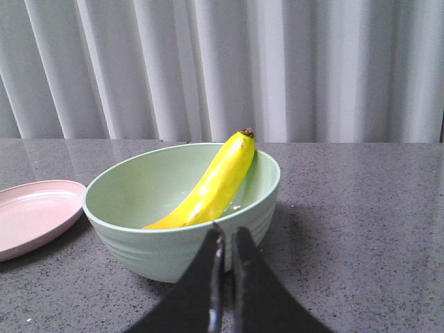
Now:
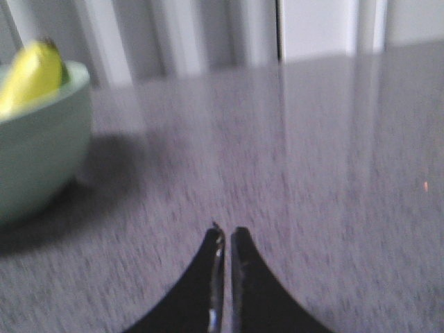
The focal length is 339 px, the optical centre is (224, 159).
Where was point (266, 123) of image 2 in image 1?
[424, 224]
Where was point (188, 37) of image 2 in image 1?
[347, 108]
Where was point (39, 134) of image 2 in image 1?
[249, 223]
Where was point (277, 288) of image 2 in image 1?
on the gripper
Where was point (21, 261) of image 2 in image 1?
hidden
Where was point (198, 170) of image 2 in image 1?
[354, 262]
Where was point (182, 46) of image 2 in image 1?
[340, 114]
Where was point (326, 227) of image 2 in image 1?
out of view
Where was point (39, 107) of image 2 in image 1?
[254, 205]
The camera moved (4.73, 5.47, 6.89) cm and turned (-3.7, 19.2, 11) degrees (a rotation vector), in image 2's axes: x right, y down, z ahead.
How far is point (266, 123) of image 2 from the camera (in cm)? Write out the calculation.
Same point in image 1: (424, 224)
Lens distortion: small
Without the rotation = (424, 224) rotated by (3.7, -19.2, -11) degrees = (297, 171)
Shift in y = 171 − 123 = 48 px
Pixels from centre = 171 − 159 = 12 px
Depth = (focal length × move down − pixels from centre × move ahead) / shift = (339 × 5.47 − 12 × 6.89) / 48 = (1854.33 − 82.68) / 48 = 1771.65 / 48 = 36.9 cm
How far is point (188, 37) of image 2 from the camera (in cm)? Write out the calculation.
Same point in image 1: (347, 108)
Lens distortion: small
Without the rotation = (347, 108) rotated by (3.7, -19.2, -11) degrees = (216, 78)
Shift in y = 78 − 37 = 41 px
Pixels from centre = 78 − 159 = -81 px
Depth = (focal length × move down − pixels from centre × move ahead) / shift = (339 × 5.47 − (-81) × 6.89) / 41 = (1854.33 − (-558.09)) / 41 = 2412.42 / 41 = 58.8 cm
